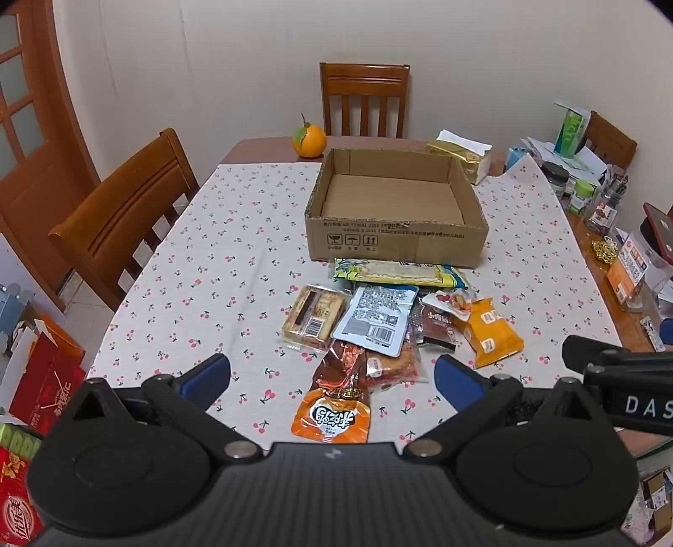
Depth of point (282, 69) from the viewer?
1199 mm
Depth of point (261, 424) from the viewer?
304 mm
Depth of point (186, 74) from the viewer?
1201 mm
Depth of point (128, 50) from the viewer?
1045 mm
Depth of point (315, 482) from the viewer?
50 mm
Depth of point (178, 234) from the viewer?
528 mm
